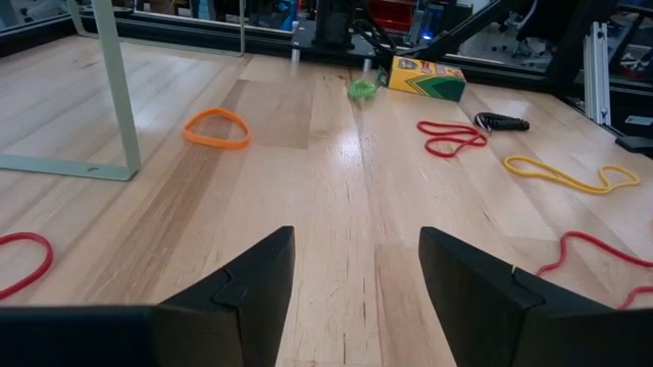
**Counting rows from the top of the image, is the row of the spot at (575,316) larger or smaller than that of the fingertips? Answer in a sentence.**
The row number is larger for the spot at (575,316).

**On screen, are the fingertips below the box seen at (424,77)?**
Yes.

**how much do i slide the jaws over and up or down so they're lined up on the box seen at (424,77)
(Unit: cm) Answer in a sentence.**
The offset is 11.2 cm right and 4.2 cm up.

